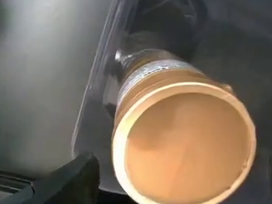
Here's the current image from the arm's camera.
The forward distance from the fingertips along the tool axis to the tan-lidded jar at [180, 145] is 8 millimeters.
